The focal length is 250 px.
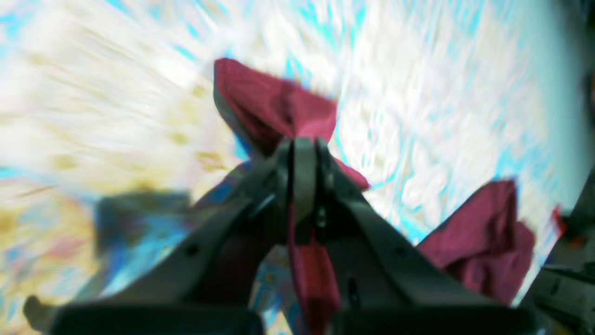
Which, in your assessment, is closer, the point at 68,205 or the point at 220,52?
the point at 68,205

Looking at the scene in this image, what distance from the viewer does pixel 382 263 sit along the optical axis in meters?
0.060

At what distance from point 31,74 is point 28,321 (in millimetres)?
113

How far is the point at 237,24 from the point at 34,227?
0.160 meters

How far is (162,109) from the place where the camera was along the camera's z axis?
146 millimetres

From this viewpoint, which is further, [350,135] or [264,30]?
[350,135]

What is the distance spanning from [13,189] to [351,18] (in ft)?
0.831

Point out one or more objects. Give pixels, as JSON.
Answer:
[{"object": "table", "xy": [419, 93]}]

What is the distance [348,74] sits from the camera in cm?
21.9

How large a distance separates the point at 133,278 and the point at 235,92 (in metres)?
0.114

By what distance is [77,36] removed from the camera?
5.02 inches

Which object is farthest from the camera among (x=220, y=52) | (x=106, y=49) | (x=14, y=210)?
(x=220, y=52)

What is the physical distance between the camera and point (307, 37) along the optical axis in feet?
0.660

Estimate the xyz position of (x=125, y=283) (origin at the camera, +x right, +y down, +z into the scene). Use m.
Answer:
(-0.091, 0.058, 0.129)

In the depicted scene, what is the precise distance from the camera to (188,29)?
6.19 inches

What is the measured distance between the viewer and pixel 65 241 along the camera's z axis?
118mm

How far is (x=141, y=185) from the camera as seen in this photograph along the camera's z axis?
0.137 meters

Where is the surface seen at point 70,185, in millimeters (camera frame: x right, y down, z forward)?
(-112, 8, 121)
